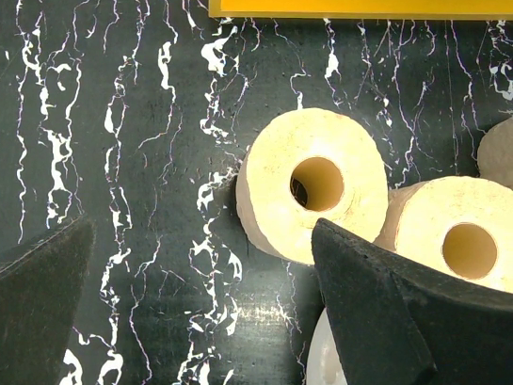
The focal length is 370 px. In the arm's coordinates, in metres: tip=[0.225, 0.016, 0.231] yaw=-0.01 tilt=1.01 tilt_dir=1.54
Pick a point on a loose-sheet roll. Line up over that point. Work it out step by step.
Loose-sheet roll: at (495, 152)
Where the gripper would land: (196, 228)
Offset right in the picture: about 0.288 m
Offset up in the picture: about 0.073 m
Picture right, in the arm's axes = (cos(yaw), sin(yaw)) = (cos(-0.01), sin(-0.01)) = (1.000, -0.010)
Picture up, in the arm's axes = (-sin(yaw), cos(yaw)) = (0.010, 1.000)
Move = offset right * picture right + offset up * picture up = 0.288 * (1.000, -0.010) + 0.073 * (0.010, 1.000) = (0.289, 0.070) m
New position = tip + move = (0.225, 0.016) + (0.289, 0.070) = (0.514, 0.086) m
Distance to move = sqrt(0.289^2 + 0.070^2) = 0.297 m
Lined up before the move (within 0.02 m)? 0.297 >= 0.02, so no
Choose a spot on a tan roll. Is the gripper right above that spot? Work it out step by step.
Tan roll: at (315, 157)
Where the gripper would land: (196, 228)
Offset right in the picture: about 0.086 m
Offset up in the picture: about 0.051 m
Picture right, in the arm's axes = (cos(yaw), sin(yaw)) = (cos(-0.01), sin(-0.01)) = (1.000, -0.010)
Picture up, in the arm's axes = (-sin(yaw), cos(yaw)) = (0.010, 1.000)
Move = offset right * picture right + offset up * picture up = 0.086 * (1.000, -0.010) + 0.051 * (0.010, 1.000) = (0.087, 0.050) m
New position = tip + move = (0.225, 0.016) + (0.087, 0.050) = (0.312, 0.066) m
Distance to move = sqrt(0.087^2 + 0.050^2) = 0.100 m
Lined up (within 0.02 m)? 0.100 >= 0.02, so no
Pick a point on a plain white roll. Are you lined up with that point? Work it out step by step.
Plain white roll: at (326, 378)
Where the gripper would land: (196, 228)
Offset right in the picture: about 0.103 m
Offset up in the picture: about -0.119 m
Picture right, in the arm's axes = (cos(yaw), sin(yaw)) = (cos(-0.01), sin(-0.01)) = (1.000, -0.010)
Picture up, in the arm's axes = (-sin(yaw), cos(yaw)) = (0.010, 1.000)
Move = offset right * picture right + offset up * picture up = 0.103 * (1.000, -0.010) + (-0.119) * (0.010, 1.000) = (0.102, -0.120) m
New position = tip + move = (0.225, 0.016) + (0.102, -0.120) = (0.327, -0.104) m
Distance to move = sqrt(0.102^2 + (-0.120)^2) = 0.157 m
Lined up (within 0.02 m)? 0.157 >= 0.02, so no
